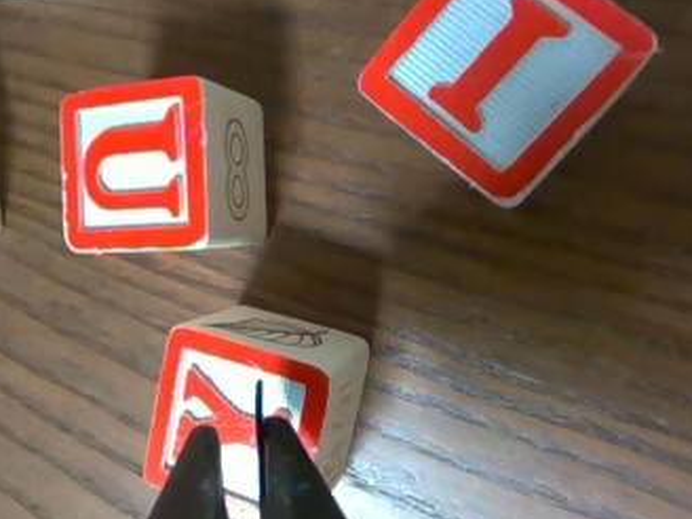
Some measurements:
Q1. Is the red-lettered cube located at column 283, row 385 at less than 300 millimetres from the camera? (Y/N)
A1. Y

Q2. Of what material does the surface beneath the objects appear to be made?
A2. Wood or a wood-look material

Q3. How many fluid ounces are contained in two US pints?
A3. Two US pints contain 32 US fluid ounces.

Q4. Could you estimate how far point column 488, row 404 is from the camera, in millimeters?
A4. Estimated at 136 millimetres.

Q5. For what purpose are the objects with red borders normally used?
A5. Children's play and learning letters

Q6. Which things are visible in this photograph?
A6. Three alphabet blocks, a brown tabletop-like surface and the dark tips of a gripper are visible.

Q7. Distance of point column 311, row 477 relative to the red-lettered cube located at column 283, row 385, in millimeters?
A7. The distance is about 35 millimetres.

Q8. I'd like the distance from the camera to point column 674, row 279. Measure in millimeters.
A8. 127 millimetres from the camera.

